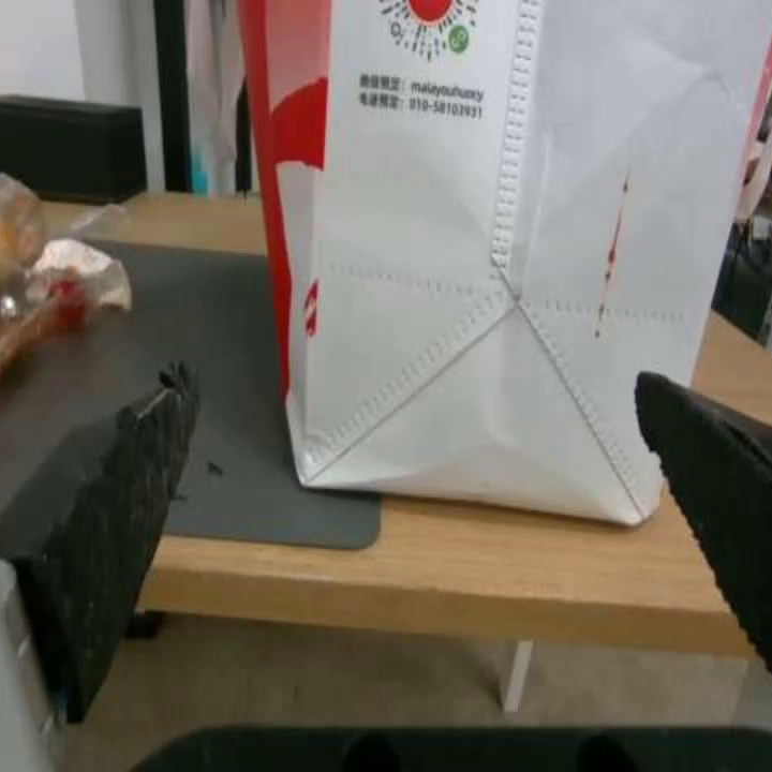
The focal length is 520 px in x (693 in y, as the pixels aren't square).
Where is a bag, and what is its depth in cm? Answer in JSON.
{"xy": [503, 178], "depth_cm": 24.5}
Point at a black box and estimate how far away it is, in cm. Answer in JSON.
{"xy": [74, 151], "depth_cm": 72.1}
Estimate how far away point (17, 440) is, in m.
0.320
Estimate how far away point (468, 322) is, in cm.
26.2
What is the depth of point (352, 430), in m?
0.293
